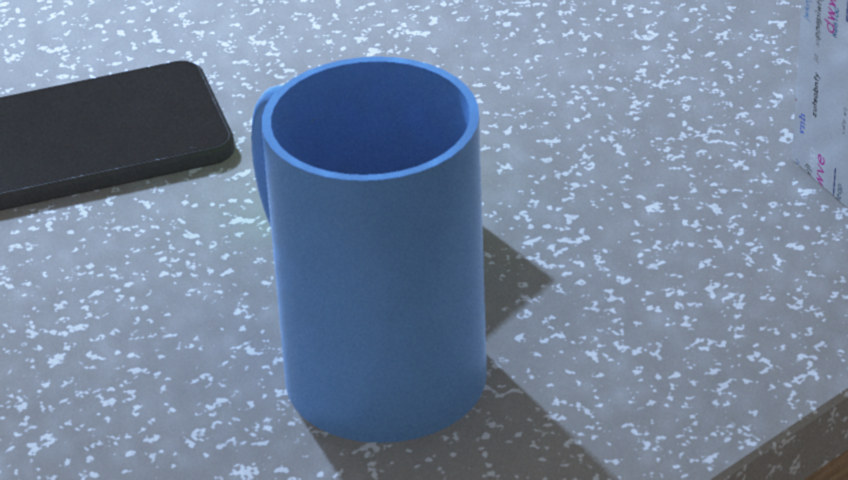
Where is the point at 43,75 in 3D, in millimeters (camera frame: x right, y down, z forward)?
(-160, -69, 1068)

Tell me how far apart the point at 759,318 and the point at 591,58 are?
18.2 cm

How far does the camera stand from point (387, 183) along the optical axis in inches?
31.92

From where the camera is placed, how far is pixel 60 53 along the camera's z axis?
3.548ft

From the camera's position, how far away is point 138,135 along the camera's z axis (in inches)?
40.01

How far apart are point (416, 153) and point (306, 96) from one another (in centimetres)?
4.7

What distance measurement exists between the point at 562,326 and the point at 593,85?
0.157 metres

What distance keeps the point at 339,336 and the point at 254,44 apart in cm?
26.1

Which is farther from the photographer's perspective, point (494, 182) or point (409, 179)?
point (494, 182)

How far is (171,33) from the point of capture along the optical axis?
3.579ft

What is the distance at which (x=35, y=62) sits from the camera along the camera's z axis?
1.077 m

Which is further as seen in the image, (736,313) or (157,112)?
(157,112)

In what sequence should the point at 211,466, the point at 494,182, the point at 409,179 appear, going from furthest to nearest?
the point at 494,182 → the point at 211,466 → the point at 409,179

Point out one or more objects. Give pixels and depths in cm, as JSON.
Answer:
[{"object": "mug", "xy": [376, 244], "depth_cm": 82.5}]

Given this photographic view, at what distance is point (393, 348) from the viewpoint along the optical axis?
85.2 cm

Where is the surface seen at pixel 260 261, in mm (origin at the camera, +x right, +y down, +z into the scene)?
(-62, 8, 961)

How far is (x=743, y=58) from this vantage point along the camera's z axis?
3.474 feet

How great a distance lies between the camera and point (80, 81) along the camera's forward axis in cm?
104.9
